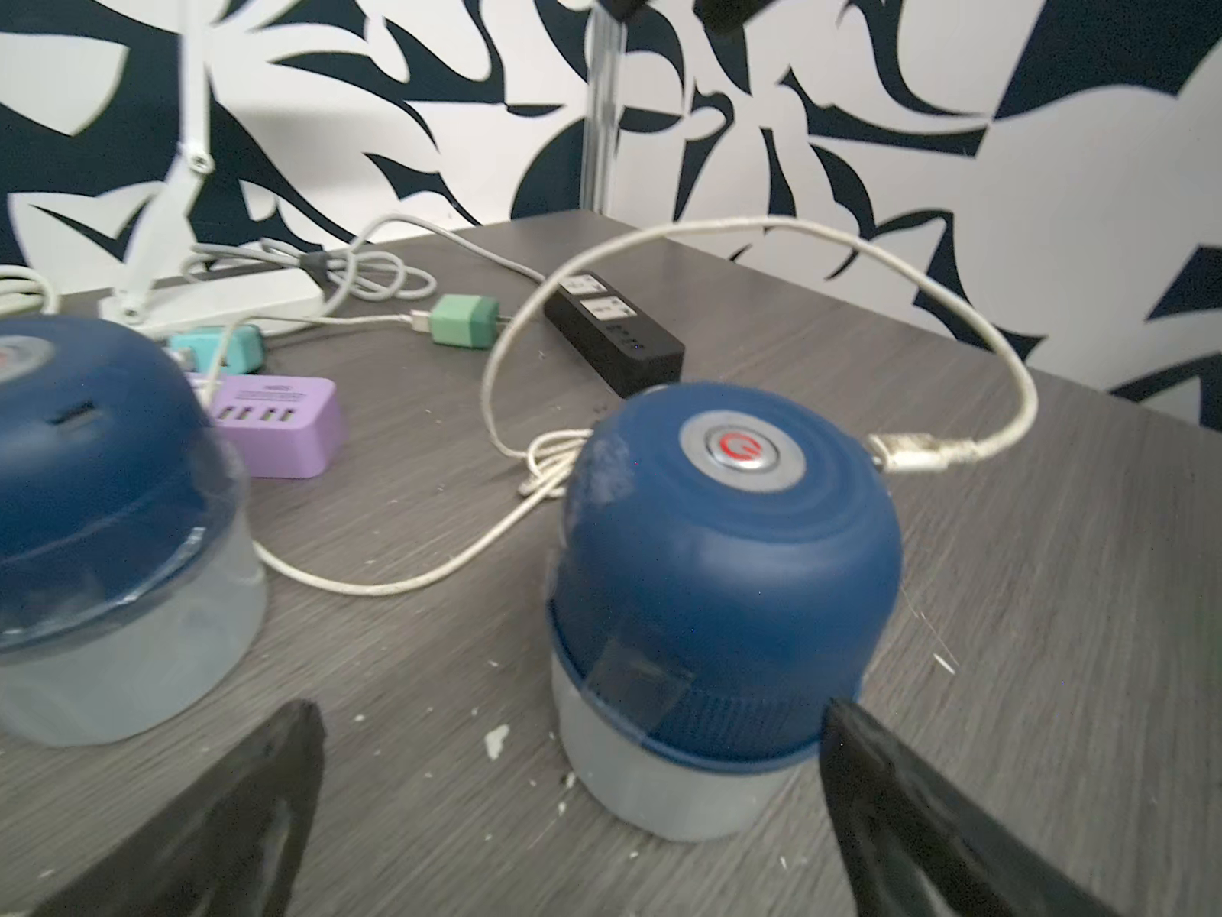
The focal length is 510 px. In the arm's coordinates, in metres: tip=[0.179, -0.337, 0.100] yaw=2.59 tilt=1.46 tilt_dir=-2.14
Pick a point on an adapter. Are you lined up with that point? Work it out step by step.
Adapter: at (633, 351)
Where the gripper would land if lowered straight down: (531, 913)
Gap right in the image ≈ 0.058 m
Gap up in the image ≈ 0.273 m
Image right, in the arm's axes = (cos(yaw), sin(yaw)) = (cos(2.59), sin(2.59)) = (-0.852, 0.524)
Image up, in the arm's axes = (-sin(yaw), cos(yaw)) = (-0.524, -0.852)
Move = gap right * image right + gap up * image up = 0.058 * (-0.852, 0.524) + 0.273 * (-0.524, -0.852) = (-0.192, -0.202) m
New position = tip + move = (0.179, -0.337) + (-0.192, -0.202) = (-0.013, -0.539) m
Length of the move = sqrt((-0.192)^2 + (-0.202)^2) = 0.279 m
Lined up (within 0.02 m)? 0.279 >= 0.02, so no
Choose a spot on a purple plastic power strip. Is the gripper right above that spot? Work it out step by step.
Purple plastic power strip: at (277, 415)
Where the gripper would land if lowered straight down: (531, 913)
Gap right in the image ≈ -0.141 m
Gap up in the image ≈ 0.177 m
Image right, in the arm's axes = (cos(yaw), sin(yaw)) = (cos(2.59), sin(2.59)) = (-0.852, 0.524)
Image up, in the arm's axes = (-sin(yaw), cos(yaw)) = (-0.524, -0.852)
Move = gap right * image right + gap up * image up = -0.141 * (-0.852, 0.524) + 0.177 * (-0.524, -0.852) = (0.027, -0.225) m
New position = tip + move = (0.179, -0.337) + (0.027, -0.225) = (0.206, -0.562) m
Length of the move = sqrt(0.027^2 + (-0.225)^2) = 0.227 m
Lined up (within 0.02 m)? 0.227 >= 0.02, so no
